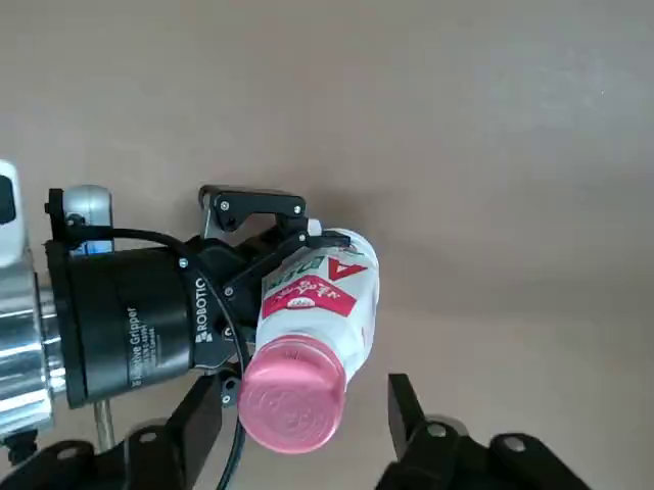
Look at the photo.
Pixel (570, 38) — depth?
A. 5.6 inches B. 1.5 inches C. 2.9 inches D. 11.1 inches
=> D
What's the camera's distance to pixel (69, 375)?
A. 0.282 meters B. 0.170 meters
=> B
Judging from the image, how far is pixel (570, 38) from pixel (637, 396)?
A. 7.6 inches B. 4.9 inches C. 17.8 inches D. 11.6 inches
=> D
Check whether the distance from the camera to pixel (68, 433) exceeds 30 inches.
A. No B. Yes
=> A
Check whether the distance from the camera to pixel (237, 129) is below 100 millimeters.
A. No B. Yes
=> A
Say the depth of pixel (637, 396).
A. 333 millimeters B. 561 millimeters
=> A
